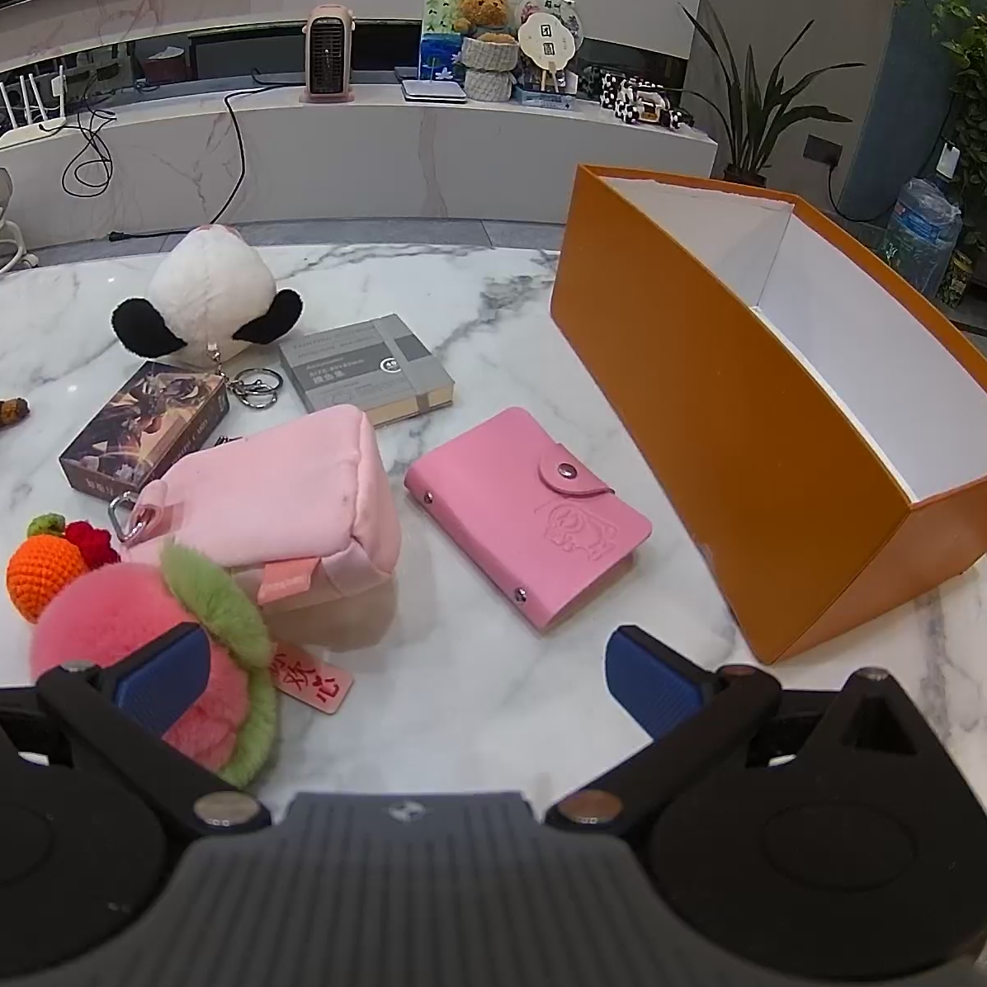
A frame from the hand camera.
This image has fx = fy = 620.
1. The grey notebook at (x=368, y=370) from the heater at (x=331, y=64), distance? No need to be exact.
1.17 meters.
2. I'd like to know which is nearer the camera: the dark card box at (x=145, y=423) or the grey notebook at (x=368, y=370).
The dark card box.
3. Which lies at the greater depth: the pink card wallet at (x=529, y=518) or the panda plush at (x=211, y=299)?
The panda plush.
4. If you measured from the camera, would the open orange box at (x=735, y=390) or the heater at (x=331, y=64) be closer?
The open orange box.
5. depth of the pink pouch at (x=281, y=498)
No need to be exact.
0.23 meters.
